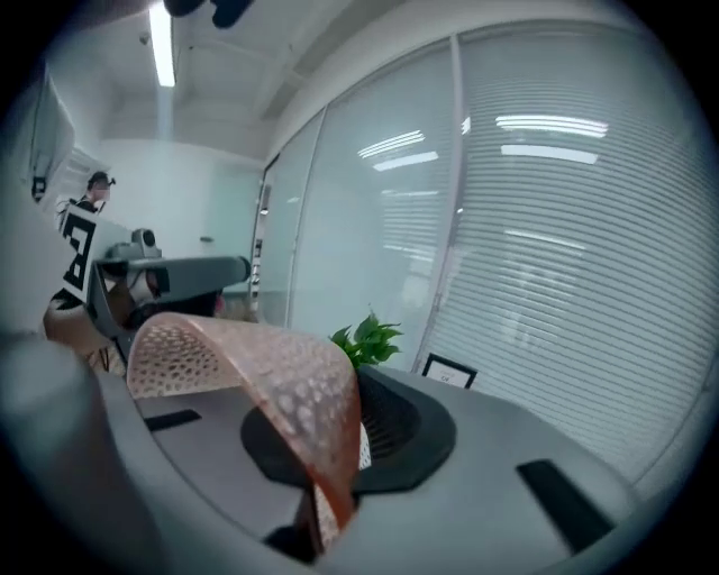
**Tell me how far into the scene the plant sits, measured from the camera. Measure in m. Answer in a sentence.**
Its depth is about 0.505 m.

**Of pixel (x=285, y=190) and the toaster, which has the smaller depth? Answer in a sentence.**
I can't tell, because I don't see any toaster.

